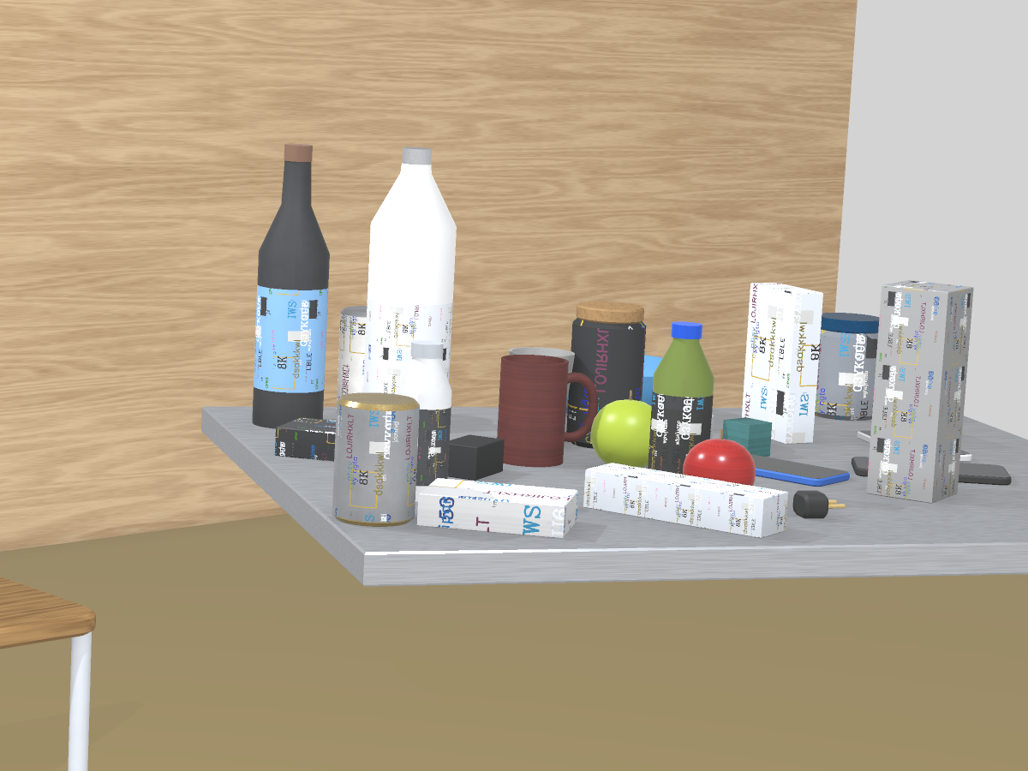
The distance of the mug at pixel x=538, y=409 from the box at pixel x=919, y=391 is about 38 cm.
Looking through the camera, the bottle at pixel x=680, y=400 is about 254 cm away.
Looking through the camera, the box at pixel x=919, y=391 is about 259 cm away.
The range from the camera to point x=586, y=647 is 557 cm.
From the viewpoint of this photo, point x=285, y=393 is 282 cm away.
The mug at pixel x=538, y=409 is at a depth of 267 cm.
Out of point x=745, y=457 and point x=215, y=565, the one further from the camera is point x=215, y=565.
